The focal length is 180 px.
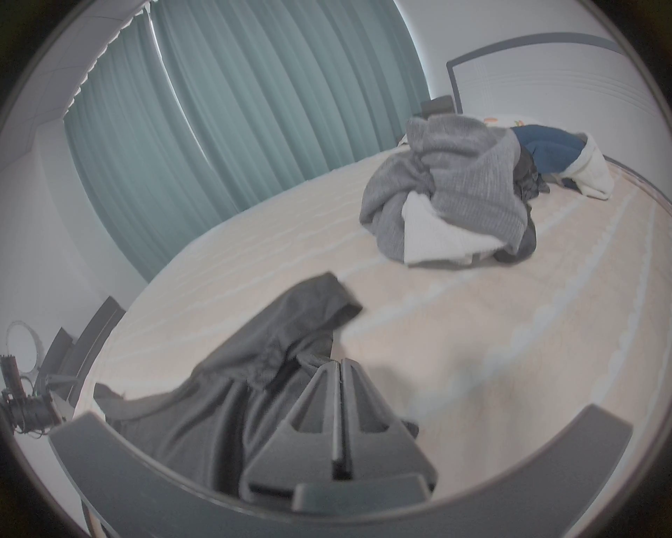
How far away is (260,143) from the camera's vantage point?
1038 millimetres

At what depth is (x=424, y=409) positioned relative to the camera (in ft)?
0.29

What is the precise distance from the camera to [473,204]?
0.380 ft

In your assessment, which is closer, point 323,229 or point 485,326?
point 485,326

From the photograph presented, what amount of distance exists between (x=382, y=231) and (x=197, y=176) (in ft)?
5.15

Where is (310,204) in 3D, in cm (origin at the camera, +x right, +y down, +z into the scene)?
(-7.2, -18.7, 50.5)

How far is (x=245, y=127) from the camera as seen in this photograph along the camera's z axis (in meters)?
0.95

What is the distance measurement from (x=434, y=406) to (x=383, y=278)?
12.3cm

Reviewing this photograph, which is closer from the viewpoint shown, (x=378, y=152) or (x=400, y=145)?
(x=400, y=145)

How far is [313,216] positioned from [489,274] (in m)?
0.36

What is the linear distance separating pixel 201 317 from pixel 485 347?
14.52 inches

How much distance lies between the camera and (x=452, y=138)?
144 millimetres

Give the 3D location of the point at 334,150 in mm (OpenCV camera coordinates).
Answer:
(-7, -833, 1134)

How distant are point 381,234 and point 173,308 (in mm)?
477

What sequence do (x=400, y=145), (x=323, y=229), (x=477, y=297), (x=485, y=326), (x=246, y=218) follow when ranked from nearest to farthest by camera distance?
(x=485, y=326), (x=477, y=297), (x=323, y=229), (x=246, y=218), (x=400, y=145)

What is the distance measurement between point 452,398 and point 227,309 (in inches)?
11.18

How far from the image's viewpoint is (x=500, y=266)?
0.450 ft

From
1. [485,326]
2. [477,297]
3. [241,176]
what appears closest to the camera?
[485,326]

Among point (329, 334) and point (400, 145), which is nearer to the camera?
point (329, 334)

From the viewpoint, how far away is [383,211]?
228mm

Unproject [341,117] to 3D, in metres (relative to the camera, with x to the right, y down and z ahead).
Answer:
(0.035, -1.019, 1.001)

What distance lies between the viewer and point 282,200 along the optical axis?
757 mm

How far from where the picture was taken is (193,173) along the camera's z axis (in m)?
1.07
